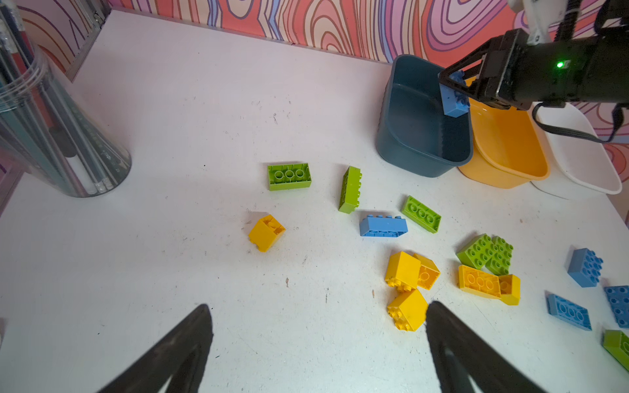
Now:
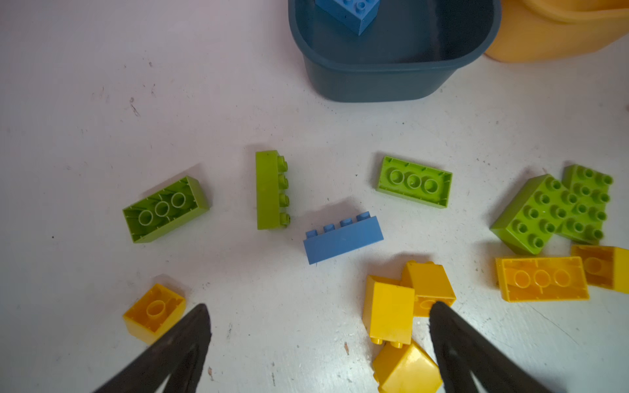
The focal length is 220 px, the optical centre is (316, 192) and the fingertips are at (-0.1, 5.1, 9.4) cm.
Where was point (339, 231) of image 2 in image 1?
[385, 219]
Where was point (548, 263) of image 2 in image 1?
[483, 275]
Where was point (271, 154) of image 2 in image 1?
[357, 170]
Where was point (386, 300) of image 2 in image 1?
[406, 261]
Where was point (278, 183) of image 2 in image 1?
[358, 185]
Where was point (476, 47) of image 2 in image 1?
[461, 161]
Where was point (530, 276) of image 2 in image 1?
[475, 278]
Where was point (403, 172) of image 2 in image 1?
[417, 207]
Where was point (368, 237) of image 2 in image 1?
[399, 228]
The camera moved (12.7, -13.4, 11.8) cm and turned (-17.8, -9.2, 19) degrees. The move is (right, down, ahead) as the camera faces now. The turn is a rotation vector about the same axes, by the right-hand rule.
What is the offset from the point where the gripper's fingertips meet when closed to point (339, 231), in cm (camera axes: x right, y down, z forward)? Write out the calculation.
In image 1: (385, 219)
Lens distortion: small
With the camera's turn undone = (385, 219) rotated by (17.8, 9.2, -19) degrees = (422, 118)
Parallax in y = 118 - 231 = -113 px
Pixels from centre = 118 - 192 = -74 px
Depth = (focal length * move down - pixels from centre * move ahead) / parallax = (220 * (-13.4) - (-74) * 11.8) / (-113) = (-2948 - (-873.2)) / (-113) = -2074.8 / (-113) = 18.4 cm
Right of the camera: about 1.9 cm
Down from the camera: about 3.1 cm
From the fingertips = (right, down, depth) - fingertips = (1.9, 3.1, 18.4) - (-0.1, 5.1, 9.4) = (2.0, -2.0, 9.0) cm
Between the fingers? no
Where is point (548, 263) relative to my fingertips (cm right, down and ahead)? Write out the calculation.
In image 1: (483, 275)
Lens distortion: small
With the camera's turn undone = (483, 275) rotated by (17.8, 9.2, -19) degrees = (550, 140)
Parallax in y = 140 - 263 = -123 px
Pixels from centre = 140 - 192 = -52 px
Depth = (focal length * move down - pixels from centre * move ahead) / parallax = (220 * (-13.4) - (-52) * 11.8) / (-123) = (-2948 - (-613.6)) / (-123) = -2334.4 / (-123) = 19.0 cm
Right of the camera: about 20.1 cm
Down from the camera: about 5.7 cm
From the fingertips = (right, down, depth) - fingertips = (20.1, 5.7, 19.0) - (-0.1, 5.1, 9.4) = (20.2, 0.6, 9.6) cm
Between the fingers? no
